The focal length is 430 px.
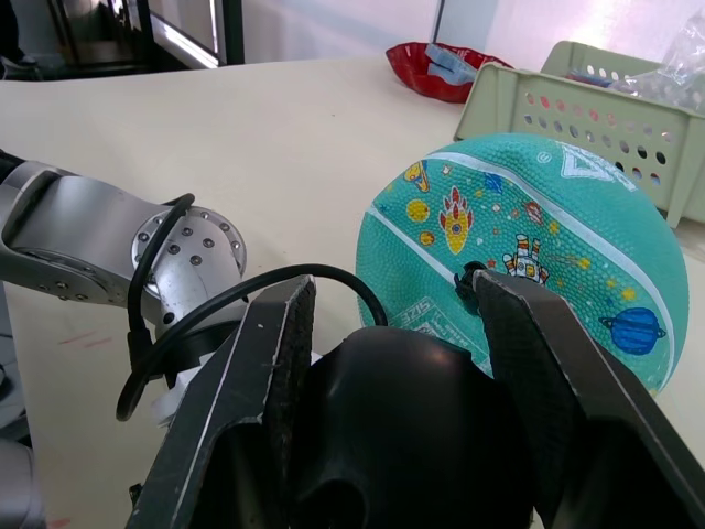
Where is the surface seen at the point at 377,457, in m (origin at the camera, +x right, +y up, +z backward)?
(0.004, -0.029, -0.064)

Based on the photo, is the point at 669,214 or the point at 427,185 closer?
the point at 427,185

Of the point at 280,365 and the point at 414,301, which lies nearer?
the point at 280,365

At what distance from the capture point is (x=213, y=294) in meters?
0.211

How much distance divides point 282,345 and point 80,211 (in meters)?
0.198

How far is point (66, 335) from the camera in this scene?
28.2cm

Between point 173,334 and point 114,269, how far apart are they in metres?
0.057

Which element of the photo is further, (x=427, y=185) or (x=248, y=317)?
(x=427, y=185)

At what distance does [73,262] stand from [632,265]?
257 millimetres

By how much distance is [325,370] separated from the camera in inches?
3.09

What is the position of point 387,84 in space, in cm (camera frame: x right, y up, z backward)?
(6.1, 30.4, -74.4)

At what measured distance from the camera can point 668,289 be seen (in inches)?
7.33

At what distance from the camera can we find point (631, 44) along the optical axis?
2.222 ft

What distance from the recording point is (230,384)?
0.201 ft

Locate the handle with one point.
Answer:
(465,289)

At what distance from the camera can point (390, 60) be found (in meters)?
0.740

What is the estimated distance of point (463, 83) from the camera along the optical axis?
0.663m

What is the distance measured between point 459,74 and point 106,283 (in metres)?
0.616
